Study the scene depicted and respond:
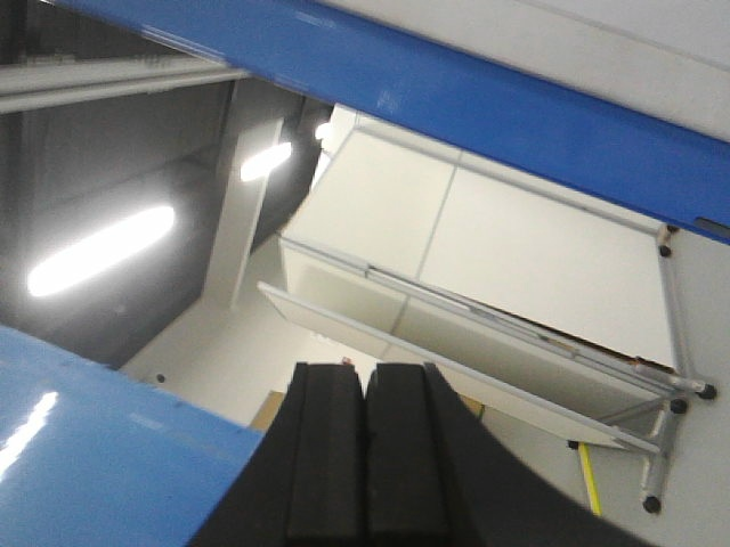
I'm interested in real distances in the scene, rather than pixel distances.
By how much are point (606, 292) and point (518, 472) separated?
2.221 m

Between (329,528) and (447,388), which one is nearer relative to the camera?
(329,528)

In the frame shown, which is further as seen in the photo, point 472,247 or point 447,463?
point 472,247

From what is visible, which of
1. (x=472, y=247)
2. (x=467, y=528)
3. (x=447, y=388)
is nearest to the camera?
(x=467, y=528)

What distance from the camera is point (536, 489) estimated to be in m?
0.077

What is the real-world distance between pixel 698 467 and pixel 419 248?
1.123 metres

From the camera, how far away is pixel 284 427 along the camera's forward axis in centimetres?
9.7

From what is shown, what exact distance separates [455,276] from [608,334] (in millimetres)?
562

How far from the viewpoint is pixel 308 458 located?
0.088 meters

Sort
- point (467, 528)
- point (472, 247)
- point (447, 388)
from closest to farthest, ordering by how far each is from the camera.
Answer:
point (467, 528)
point (447, 388)
point (472, 247)

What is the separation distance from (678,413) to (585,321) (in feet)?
1.312

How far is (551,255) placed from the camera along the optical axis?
222.6 centimetres

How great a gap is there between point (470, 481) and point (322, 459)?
0.076 ft

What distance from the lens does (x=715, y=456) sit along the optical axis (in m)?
1.624

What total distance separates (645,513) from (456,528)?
2.092 meters

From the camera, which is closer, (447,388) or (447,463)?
(447,463)

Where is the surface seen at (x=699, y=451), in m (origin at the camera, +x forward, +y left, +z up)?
(1.696, -1.000, -0.589)

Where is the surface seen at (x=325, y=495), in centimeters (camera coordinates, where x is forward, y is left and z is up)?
(8.1, 0.5, -3.4)

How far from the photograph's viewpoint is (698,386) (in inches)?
70.92

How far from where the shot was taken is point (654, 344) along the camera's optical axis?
197.8cm

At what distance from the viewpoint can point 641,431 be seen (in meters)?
2.044

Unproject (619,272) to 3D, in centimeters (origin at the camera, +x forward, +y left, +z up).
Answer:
(220.7, -99.3, -7.1)

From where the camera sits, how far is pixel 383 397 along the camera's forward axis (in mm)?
103
